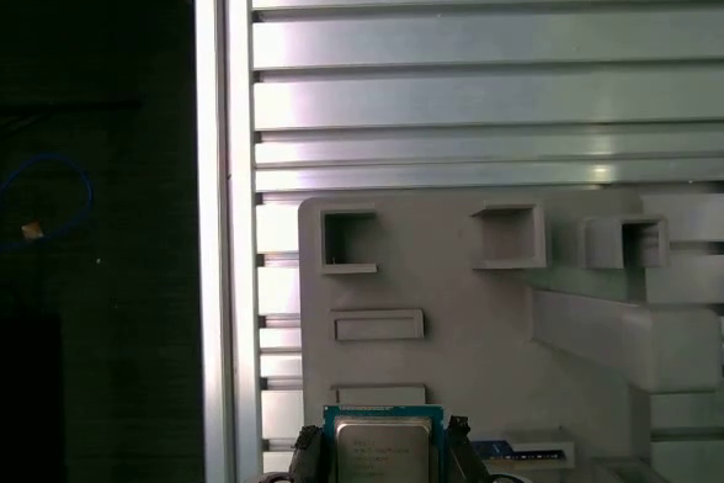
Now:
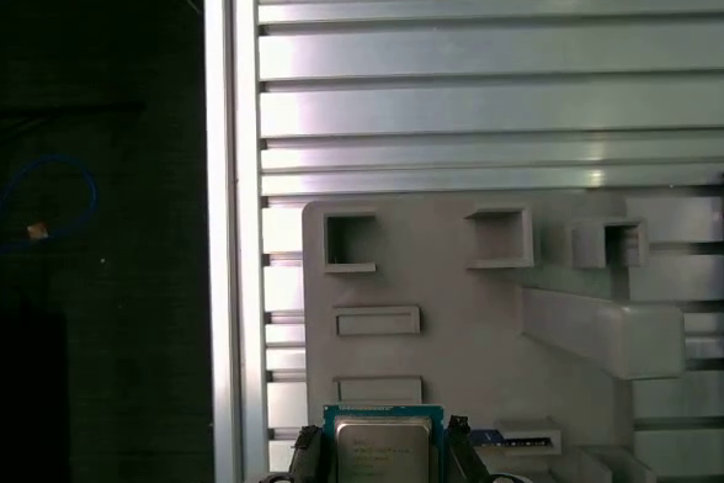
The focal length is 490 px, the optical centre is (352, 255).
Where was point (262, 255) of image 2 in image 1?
[256, 255]
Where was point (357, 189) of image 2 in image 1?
[357, 184]
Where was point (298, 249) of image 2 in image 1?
[294, 249]
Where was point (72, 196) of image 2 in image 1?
[67, 195]
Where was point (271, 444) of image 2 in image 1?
[265, 454]
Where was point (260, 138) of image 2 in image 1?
[254, 131]
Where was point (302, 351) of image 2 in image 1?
[298, 357]
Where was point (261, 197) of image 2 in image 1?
[255, 194]
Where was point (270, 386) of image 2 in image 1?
[264, 393]
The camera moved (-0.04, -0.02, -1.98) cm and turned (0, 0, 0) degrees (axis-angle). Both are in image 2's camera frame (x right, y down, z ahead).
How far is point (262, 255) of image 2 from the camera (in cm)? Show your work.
Same point in image 1: (256, 255)
Lens distortion: small
Corrected for the turn = (256, 255) rotated by (0, 0, 0) degrees = (256, 255)
Parallax in x = 256 - 262 = -6 px, too small to triangulate
Estimated depth ≈ 33.9 cm
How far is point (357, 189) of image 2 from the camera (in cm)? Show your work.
Same point in image 1: (357, 184)
Lens distortion: small
Corrected for the turn = (357, 184) rotated by (0, 0, 0) degrees = (357, 184)
Parallax in y = 184 - 189 = -5 px, too small to triangulate
Estimated depth ≈ 33.8 cm
